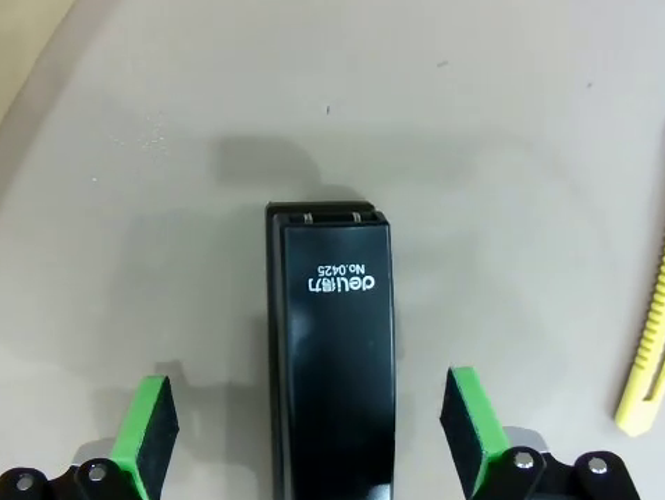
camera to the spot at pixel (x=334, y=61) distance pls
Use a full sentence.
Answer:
The spot at pixel (x=334, y=61) is at a depth of 0.150 m.
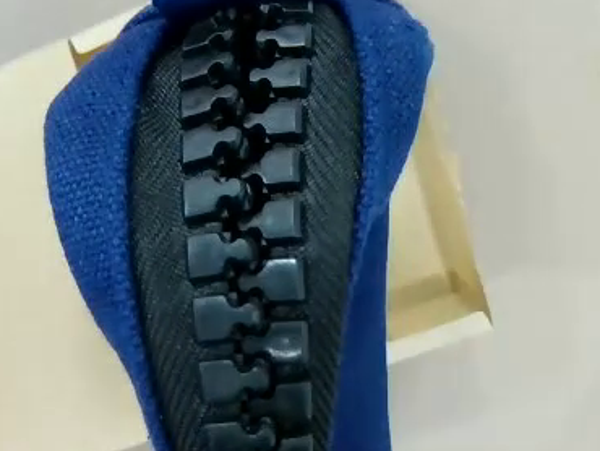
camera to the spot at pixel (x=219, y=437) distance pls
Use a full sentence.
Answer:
The spot at pixel (x=219, y=437) is at a depth of 0.070 m.
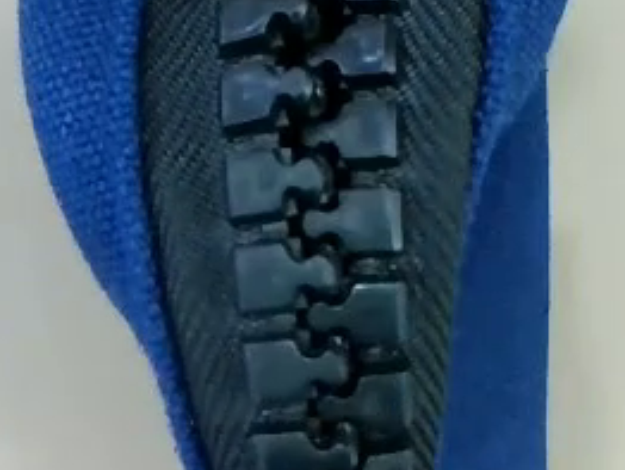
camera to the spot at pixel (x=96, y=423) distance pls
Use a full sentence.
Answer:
The spot at pixel (x=96, y=423) is at a depth of 0.198 m.
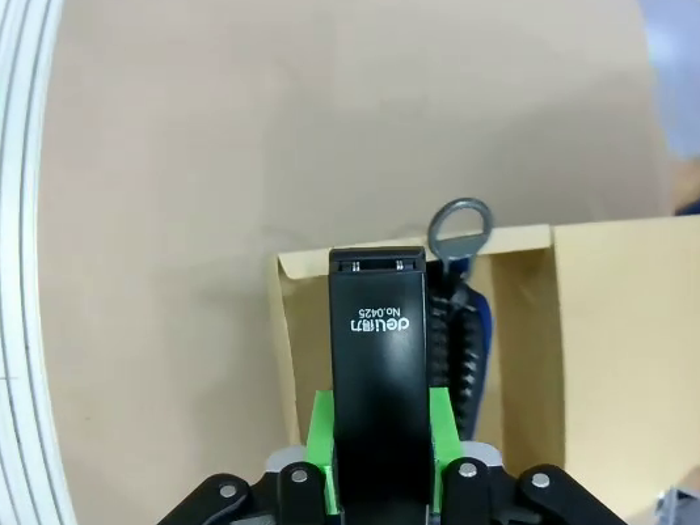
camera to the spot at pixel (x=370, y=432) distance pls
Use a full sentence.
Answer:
The spot at pixel (x=370, y=432) is at a depth of 0.123 m.
